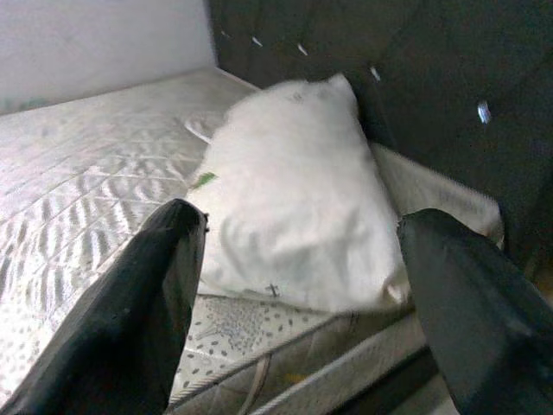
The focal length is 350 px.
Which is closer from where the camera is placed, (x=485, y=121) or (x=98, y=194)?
(x=485, y=121)

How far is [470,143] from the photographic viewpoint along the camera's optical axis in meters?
0.650

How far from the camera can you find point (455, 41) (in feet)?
2.001

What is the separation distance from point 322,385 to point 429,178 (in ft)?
1.500

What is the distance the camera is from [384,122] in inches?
31.87

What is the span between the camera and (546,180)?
567mm

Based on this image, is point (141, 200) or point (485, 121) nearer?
point (485, 121)

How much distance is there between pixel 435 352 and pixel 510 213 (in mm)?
666

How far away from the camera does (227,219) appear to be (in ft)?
1.541

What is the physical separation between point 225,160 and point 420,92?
1.412ft

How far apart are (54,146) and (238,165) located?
75.1 centimetres

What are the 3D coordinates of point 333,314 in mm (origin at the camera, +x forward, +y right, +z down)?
(474, 78, 145)

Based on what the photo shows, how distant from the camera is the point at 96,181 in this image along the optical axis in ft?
2.693

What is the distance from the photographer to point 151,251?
0.071 meters

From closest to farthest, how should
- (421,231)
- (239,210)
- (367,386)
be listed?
(421,231)
(239,210)
(367,386)

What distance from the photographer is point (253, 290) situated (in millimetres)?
466

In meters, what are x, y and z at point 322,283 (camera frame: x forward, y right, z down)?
(0.443, 0.059, 0.096)
